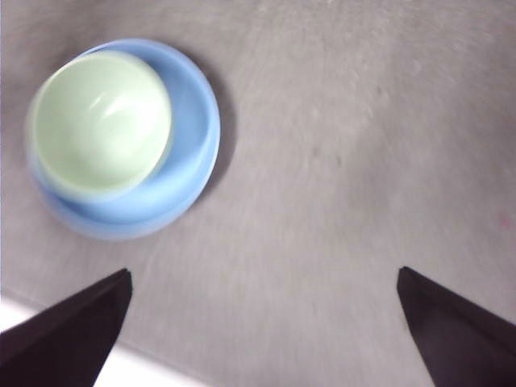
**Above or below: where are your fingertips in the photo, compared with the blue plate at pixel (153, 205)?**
Below

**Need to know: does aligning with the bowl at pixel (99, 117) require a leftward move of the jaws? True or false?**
True

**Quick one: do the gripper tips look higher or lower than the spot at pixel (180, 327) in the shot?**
Higher

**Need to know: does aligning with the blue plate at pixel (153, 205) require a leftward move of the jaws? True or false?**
True

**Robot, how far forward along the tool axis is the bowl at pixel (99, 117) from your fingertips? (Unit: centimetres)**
Around 26.7 cm

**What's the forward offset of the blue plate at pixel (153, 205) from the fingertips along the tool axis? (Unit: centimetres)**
Around 22.8 cm

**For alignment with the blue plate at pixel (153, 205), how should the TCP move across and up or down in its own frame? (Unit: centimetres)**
Left by 11.0 cm, down by 7.0 cm

